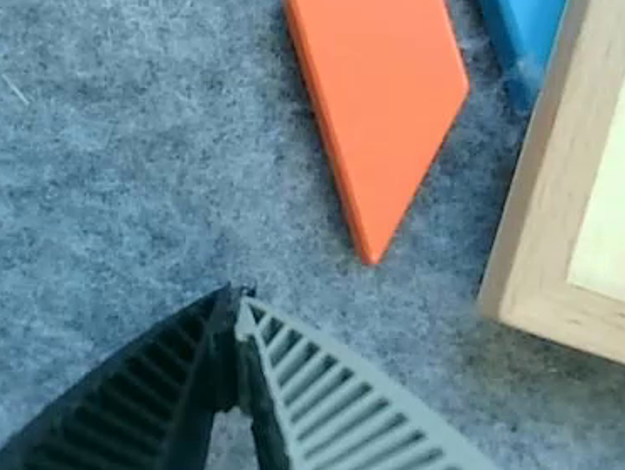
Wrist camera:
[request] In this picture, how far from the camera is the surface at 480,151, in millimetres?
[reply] 137
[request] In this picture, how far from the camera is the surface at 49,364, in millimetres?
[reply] 127
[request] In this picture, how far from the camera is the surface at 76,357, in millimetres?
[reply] 127
